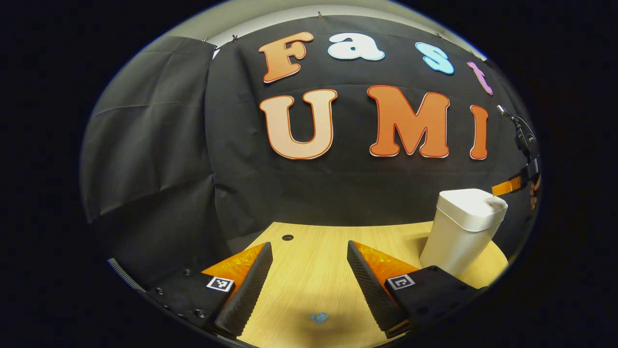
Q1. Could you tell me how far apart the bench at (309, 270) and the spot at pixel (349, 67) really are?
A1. roughly 80.5cm

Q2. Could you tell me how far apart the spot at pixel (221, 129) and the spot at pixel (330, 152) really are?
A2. roughly 45.5cm

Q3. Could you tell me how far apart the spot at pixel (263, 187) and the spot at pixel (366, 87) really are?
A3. roughly 63.8cm

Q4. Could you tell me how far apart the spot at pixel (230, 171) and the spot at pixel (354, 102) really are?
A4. roughly 57.5cm

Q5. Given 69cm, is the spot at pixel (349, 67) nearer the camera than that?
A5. yes

